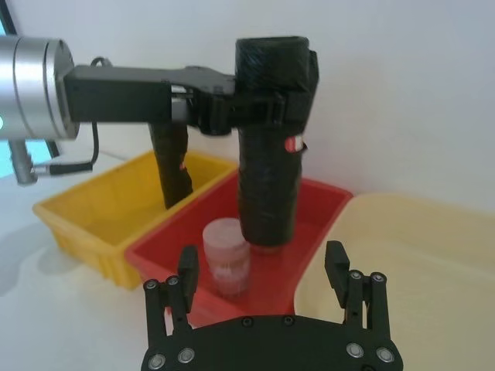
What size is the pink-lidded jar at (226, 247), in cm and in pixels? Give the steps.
Physical size ≈ 8.6 cm
Edge pixels: (218, 219), (240, 293)
Size in pixels = √((240 − 218)² + (293 − 219)²) = 77 px
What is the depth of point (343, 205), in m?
0.39
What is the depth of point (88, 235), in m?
0.35
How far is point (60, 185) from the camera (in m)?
0.59
